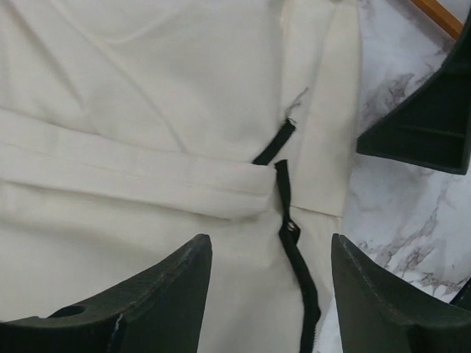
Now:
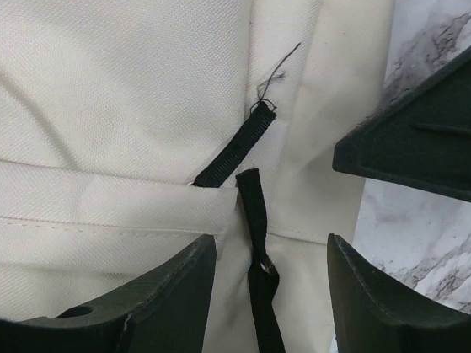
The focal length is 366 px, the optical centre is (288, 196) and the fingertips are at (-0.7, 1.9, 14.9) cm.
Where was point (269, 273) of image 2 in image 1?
[293, 230]
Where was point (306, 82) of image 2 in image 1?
[311, 111]
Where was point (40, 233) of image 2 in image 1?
[169, 187]
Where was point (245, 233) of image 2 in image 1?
[279, 200]
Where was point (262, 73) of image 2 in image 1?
[287, 102]
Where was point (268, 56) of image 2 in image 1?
[290, 94]
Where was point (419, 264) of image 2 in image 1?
[391, 243]
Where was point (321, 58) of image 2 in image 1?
[320, 97]
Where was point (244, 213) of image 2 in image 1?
[278, 189]
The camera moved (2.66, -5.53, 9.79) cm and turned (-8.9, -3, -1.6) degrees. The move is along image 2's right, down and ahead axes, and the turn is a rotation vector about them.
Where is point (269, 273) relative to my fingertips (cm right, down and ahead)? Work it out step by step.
Same point in image 1: (293, 230)
Lens distortion: small
Without the rotation = (293, 230) rotated by (8.9, 3, 1.6) degrees = (312, 173)
Parallax in y = 173 - 273 = -100 px
Pixels from centre = 173 - 196 = -23 px
Depth = (focal length × move down - pixels from centre × move ahead) / parallax = (366 × (-5.53) - (-23) × 9.79) / (-100) = (-2023.98 - (-225.17)) / (-100) = -1798.81 / (-100) = 18.0 cm
Right of the camera = (x - centre x) × depth / focal length = (269 - 288) × 18.0 / 366 = -0.9 cm
Down from the camera = (y - centre y) × depth / focal length = (273 - 196) × 18.0 / 366 = 3.8 cm
From the fingertips = (right, down, depth) - fingertips = (-0.9, 3.8, 18.0) - (-0.7, 1.9, 14.9) = (-0.2, 1.9, 3.1) cm
Between the fingers? no
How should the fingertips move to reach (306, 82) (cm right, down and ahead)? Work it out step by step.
Same point in image 1: (311, 111)
Lens distortion: small
Without the rotation = (311, 111) rotated by (8.9, 3, 1.6) degrees = (335, 49)
Parallax in y = 49 - 82 = -33 px
Pixels from centre = 49 - 196 = -147 px
Depth = (focal length × move down - pixels from centre × move ahead) / parallax = (366 × (-5.53) - (-147) × 9.79) / (-33) = (-2023.98 - (-1439.13)) / (-33) = -584.85 / (-33) = 17.7 cm
Right of the camera = (x - centre x) × depth / focal length = (306 - 288) × 17.7 / 366 = 0.9 cm
Down from the camera = (y - centre y) × depth / focal length = (82 - 196) × 17.7 / 366 = -5.5 cm
From the fingertips = (right, down, depth) - fingertips = (0.9, -5.5, 17.7) - (-0.7, 1.9, 14.9) = (1.6, -7.4, 2.8) cm
Between the fingers? no
